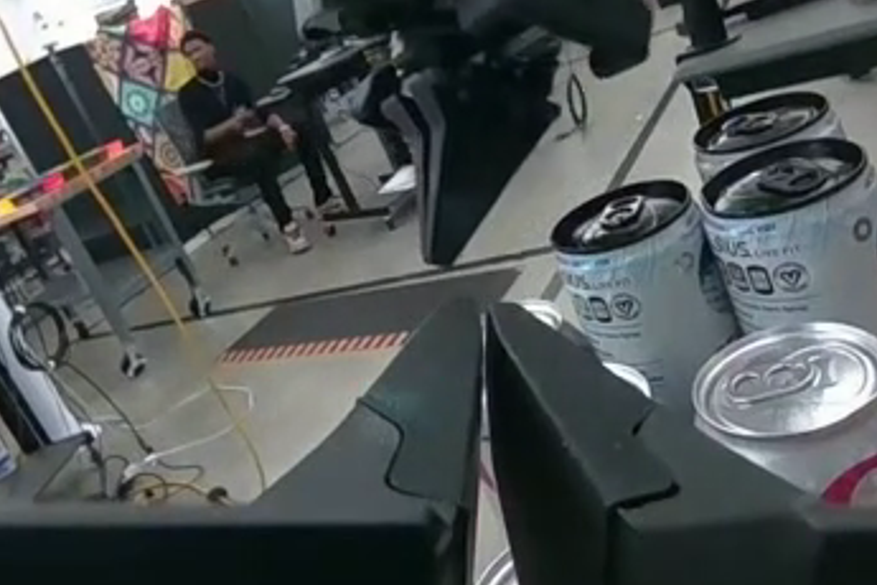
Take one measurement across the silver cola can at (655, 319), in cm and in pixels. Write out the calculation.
Physical size ≈ 8.0 cm
Endpoints: (612, 194), (684, 401)
Apparent size = sqrt((684 - 612)^2 + (401 - 194)^2) = 219 px
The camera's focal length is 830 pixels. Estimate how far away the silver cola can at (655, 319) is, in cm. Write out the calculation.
Depth = focal length * physical size / apparent size = 830 * 8.0 / 219 = 30.3 cm
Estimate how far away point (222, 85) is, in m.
4.956
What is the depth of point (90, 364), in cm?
407.5
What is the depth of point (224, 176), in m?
4.952
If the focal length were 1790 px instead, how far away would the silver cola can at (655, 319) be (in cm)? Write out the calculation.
Depth = focal length * physical size / apparent size = 1790 * 8.0 / 219 = 65.4 cm
